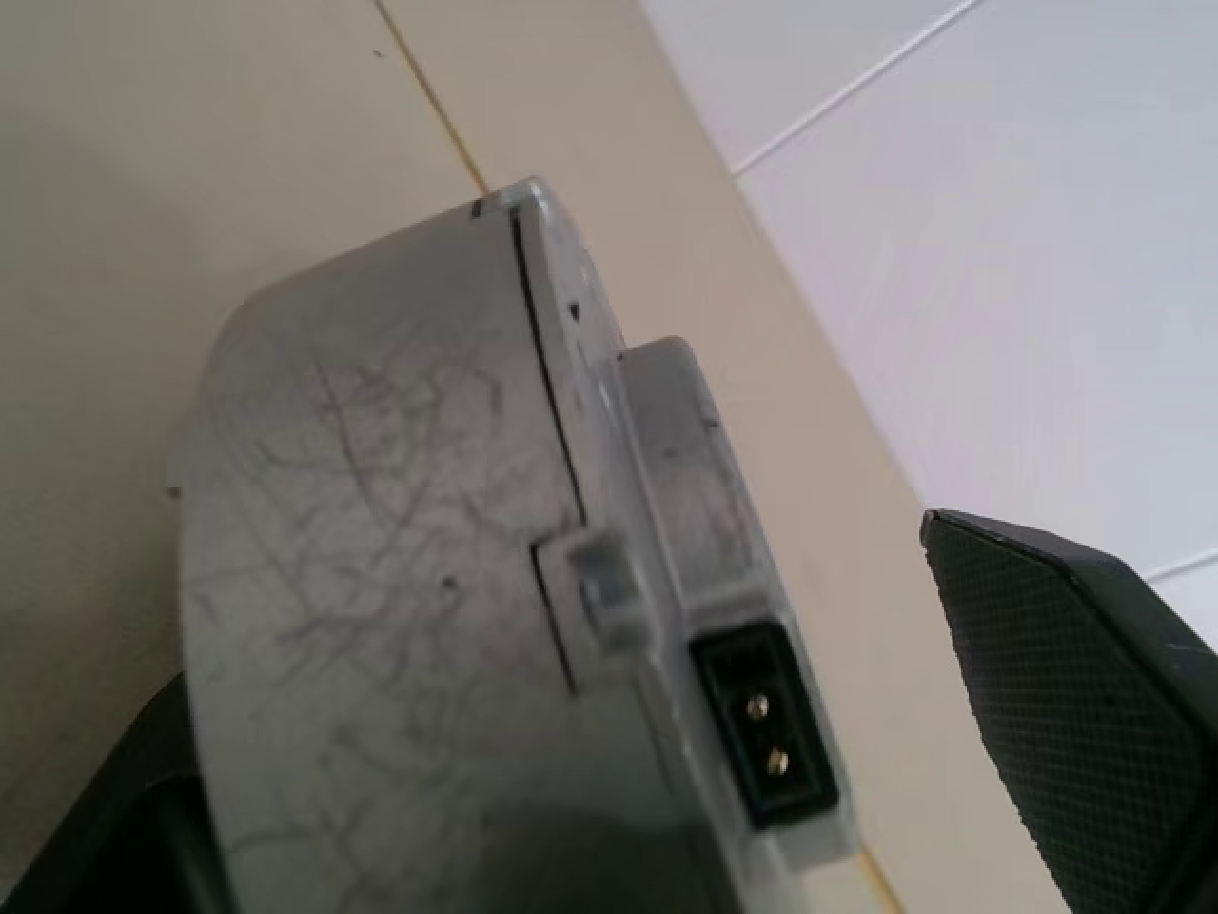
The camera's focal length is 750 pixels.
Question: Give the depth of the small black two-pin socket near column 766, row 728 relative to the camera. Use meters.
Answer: approx. 0.062m

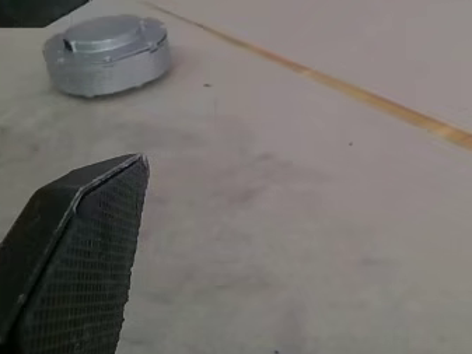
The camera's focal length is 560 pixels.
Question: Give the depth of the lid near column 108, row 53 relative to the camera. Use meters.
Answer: approx. 0.375m

